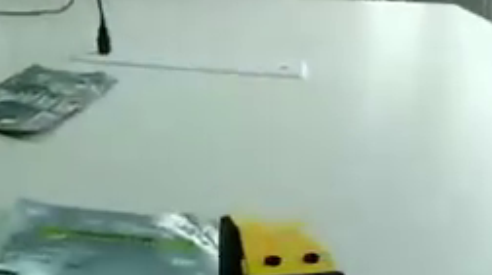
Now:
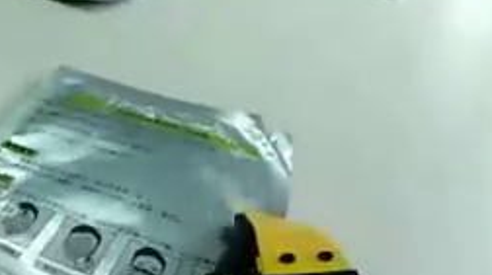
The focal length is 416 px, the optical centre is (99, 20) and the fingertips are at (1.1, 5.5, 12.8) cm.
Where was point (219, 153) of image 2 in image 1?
[165, 251]
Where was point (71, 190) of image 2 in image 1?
out of view
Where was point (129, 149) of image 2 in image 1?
[93, 260]
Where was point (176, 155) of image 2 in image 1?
[131, 258]
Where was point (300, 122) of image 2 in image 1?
[228, 212]
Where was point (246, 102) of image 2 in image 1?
[179, 204]
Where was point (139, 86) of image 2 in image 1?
[89, 207]
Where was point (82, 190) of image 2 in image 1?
out of view
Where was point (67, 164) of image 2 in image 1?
out of view
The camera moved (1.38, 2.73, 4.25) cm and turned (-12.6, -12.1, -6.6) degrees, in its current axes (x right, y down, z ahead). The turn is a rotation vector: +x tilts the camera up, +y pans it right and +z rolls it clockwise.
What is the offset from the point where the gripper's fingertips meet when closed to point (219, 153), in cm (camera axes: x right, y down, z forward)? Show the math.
Same point in image 1: (165, 251)
Lens distortion: too large to triangulate
Depth ≈ 14.7 cm
Right of the camera ≈ 4.6 cm
Down from the camera ≈ 5.0 cm
From the fingertips = (right, down, depth) − fingertips = (4.6, 5.0, 14.7) − (1.1, 5.5, 12.8) = (3.5, -0.5, 1.9) cm
Between the fingers? no
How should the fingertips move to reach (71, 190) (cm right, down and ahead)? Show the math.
Same point in image 1: out of view, so can't triangulate
Depth ≈ 13.3 cm
Right of the camera ≈ -0.9 cm
Down from the camera ≈ 5.8 cm
From the fingertips = (right, down, depth) − fingertips = (-0.9, 5.8, 13.3) − (1.1, 5.5, 12.8) = (-2.0, 0.3, 0.5) cm
Between the fingers? maybe
